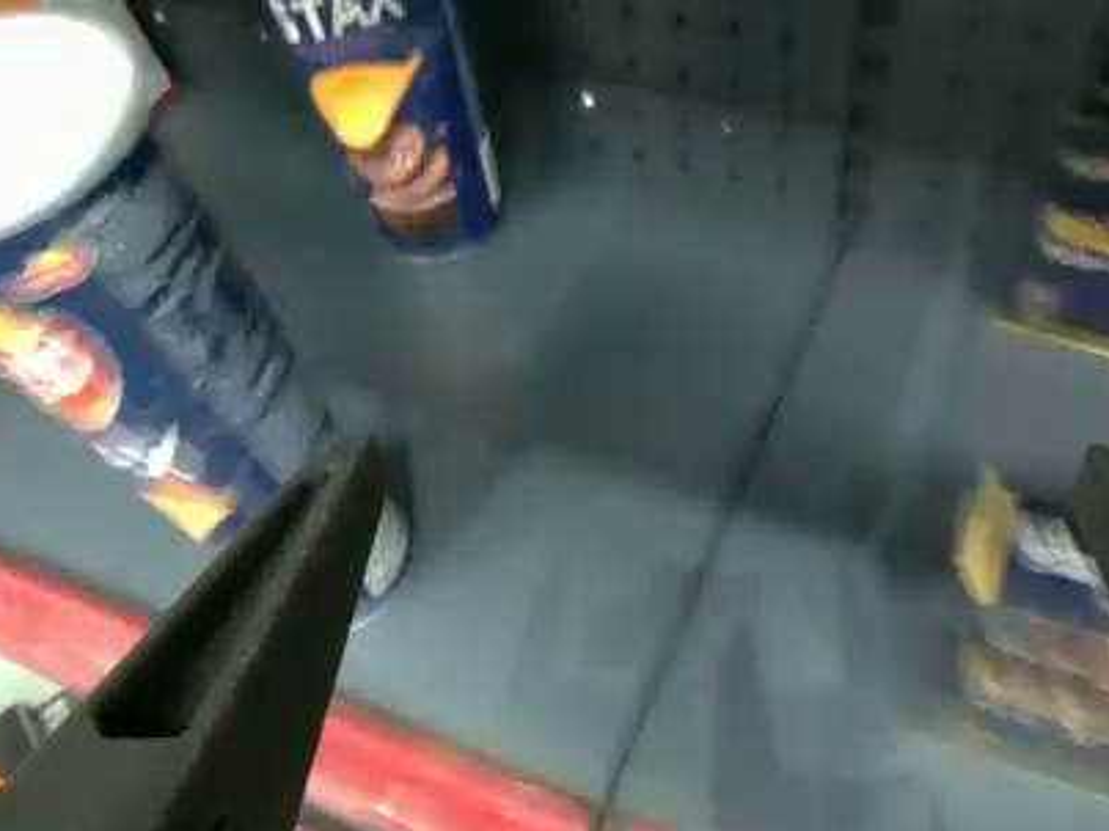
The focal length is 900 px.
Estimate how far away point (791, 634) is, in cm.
33.2
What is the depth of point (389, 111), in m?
0.386
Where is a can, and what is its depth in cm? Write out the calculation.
Pixel: (381, 53)
Endpoints: (336, 138), (471, 77)
Apparent size = sqrt((471 - 336)**2 + (138 - 77)**2) = 148 px
Physical size ~ 6.6 cm
Distance = focal length * physical size / apparent size = 900 * 6.6 / 148 = 40.1 cm
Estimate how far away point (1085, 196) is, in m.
0.340
